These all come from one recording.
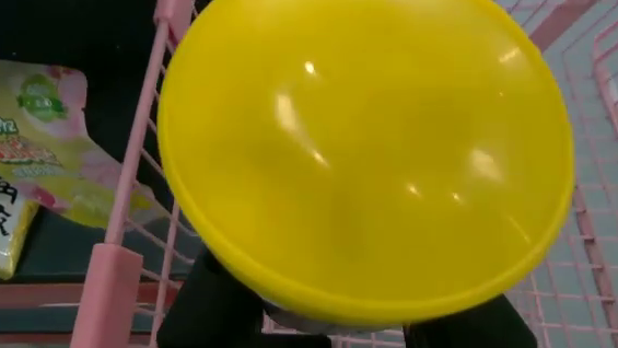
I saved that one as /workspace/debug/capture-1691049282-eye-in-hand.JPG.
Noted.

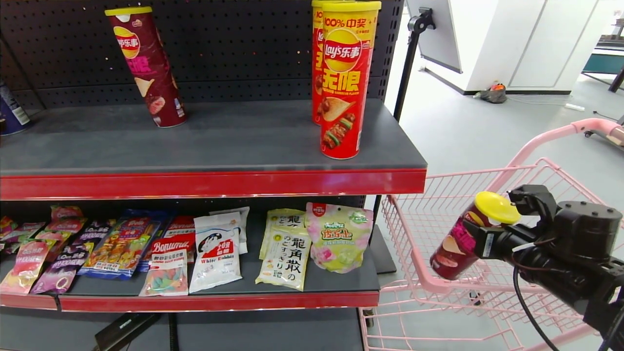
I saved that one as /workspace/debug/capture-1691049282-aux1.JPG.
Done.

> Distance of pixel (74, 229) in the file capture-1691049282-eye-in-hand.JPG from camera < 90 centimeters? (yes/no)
Yes.
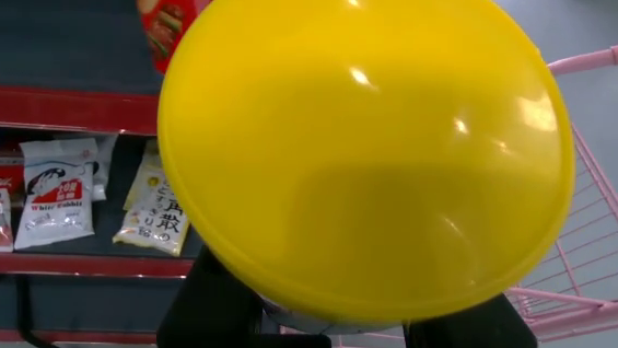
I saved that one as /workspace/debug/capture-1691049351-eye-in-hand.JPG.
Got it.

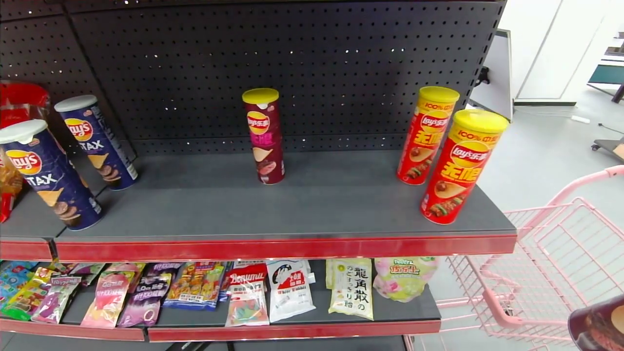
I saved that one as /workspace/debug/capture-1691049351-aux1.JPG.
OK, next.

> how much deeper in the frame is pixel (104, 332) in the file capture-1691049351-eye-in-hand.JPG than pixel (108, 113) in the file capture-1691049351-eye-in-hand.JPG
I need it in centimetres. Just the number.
57.8
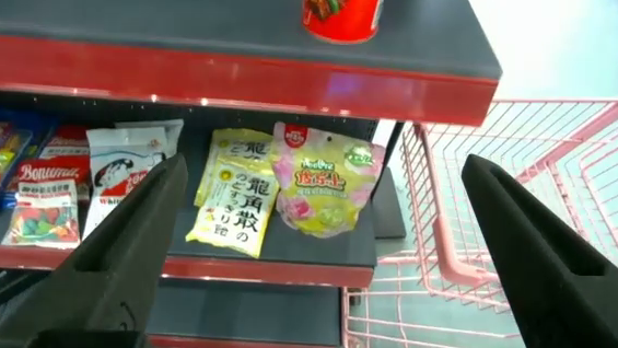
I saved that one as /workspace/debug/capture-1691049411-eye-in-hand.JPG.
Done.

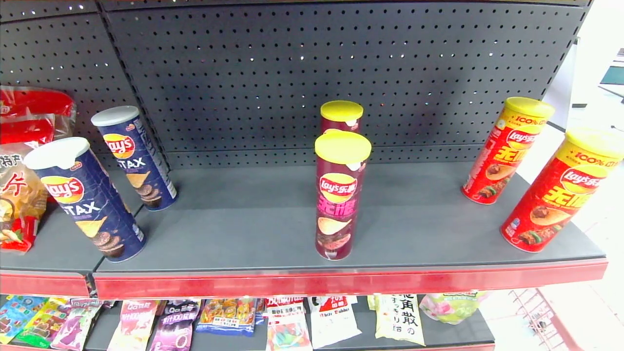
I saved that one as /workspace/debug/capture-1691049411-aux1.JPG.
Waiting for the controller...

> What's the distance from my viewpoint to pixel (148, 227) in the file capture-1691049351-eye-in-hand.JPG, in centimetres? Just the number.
67.3
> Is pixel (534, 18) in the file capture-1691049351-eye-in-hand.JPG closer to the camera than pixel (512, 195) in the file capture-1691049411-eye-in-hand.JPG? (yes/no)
No.
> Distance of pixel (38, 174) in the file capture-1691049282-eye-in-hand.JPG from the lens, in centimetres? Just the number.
31.0
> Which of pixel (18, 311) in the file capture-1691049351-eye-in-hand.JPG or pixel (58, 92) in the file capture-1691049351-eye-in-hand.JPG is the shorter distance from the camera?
pixel (58, 92) in the file capture-1691049351-eye-in-hand.JPG
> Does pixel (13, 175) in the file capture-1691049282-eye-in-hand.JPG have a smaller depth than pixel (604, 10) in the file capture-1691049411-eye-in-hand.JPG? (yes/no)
Yes.
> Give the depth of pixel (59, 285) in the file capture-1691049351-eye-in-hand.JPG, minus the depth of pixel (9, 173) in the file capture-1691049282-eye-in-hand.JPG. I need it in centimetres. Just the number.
64.5
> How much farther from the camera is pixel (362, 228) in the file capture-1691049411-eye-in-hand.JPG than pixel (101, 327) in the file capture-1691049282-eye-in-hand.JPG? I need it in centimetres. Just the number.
52.1
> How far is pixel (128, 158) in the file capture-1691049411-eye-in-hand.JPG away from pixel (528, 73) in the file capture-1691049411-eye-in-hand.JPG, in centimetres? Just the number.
199.5
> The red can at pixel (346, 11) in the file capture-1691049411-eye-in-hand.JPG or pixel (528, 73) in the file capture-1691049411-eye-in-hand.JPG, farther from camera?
pixel (528, 73) in the file capture-1691049411-eye-in-hand.JPG
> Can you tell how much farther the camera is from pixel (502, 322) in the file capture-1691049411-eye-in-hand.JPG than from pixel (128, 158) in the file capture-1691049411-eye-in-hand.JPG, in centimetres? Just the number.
46.3
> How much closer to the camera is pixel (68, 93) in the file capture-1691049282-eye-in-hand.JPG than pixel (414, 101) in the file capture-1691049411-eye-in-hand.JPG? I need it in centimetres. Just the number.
5.6
